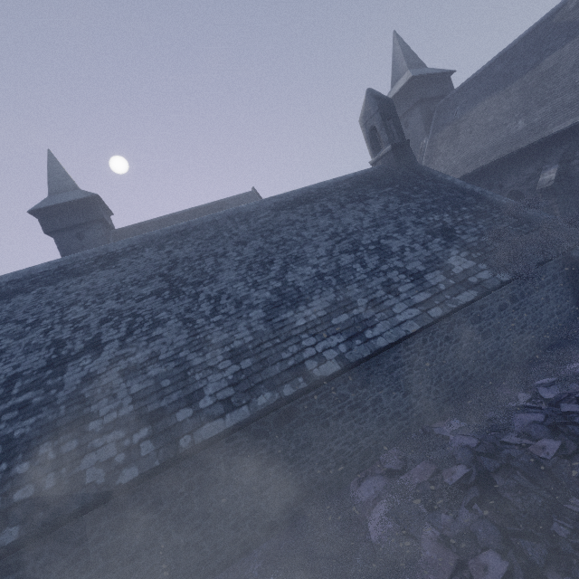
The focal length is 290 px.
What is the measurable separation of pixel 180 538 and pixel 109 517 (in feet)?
4.98

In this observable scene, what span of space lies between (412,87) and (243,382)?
2488 cm

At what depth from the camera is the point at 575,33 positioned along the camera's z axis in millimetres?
13594

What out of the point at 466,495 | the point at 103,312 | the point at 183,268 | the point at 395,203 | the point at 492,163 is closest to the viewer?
the point at 466,495

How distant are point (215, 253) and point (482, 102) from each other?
19.2 m

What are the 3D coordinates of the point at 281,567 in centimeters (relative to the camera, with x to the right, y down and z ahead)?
(-15, 551, 573)

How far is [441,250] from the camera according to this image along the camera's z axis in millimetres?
10477

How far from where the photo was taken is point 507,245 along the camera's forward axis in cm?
1000

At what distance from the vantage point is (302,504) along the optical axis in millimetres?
6707

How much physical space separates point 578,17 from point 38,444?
26.1 meters

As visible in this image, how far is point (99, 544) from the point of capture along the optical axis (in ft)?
18.6

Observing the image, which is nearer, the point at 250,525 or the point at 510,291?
the point at 250,525

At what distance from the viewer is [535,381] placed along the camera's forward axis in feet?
27.1

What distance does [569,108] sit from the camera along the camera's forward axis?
13.0m

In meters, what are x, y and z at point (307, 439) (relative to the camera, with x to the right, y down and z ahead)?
(0.43, 3.68, 7.11)

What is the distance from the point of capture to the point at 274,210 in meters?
13.1

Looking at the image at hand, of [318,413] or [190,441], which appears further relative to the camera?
[318,413]

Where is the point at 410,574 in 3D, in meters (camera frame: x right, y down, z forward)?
(1.98, 4.66, 4.74)

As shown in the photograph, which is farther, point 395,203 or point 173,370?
point 395,203

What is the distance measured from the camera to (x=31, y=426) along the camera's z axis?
6574 mm

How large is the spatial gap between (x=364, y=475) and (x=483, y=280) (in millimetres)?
6887

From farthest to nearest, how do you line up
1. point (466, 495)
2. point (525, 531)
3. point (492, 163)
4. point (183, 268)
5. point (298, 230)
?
1. point (492, 163)
2. point (298, 230)
3. point (183, 268)
4. point (466, 495)
5. point (525, 531)

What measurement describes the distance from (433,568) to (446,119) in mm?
24741
